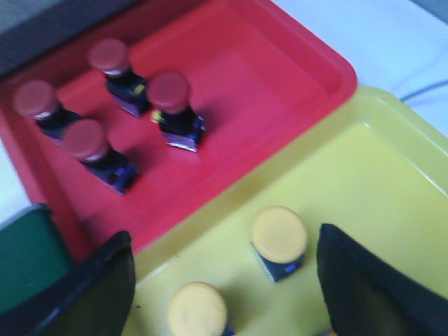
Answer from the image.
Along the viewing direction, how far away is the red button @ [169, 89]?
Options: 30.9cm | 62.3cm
30.9cm
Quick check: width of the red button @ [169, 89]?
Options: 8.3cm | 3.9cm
3.9cm
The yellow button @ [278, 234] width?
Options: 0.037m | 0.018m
0.037m
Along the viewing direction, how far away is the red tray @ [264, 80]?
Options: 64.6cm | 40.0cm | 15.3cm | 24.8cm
40.0cm
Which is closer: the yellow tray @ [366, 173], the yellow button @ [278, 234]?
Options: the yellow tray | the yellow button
the yellow button
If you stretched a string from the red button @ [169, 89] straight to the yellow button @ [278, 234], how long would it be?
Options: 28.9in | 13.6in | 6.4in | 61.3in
6.4in
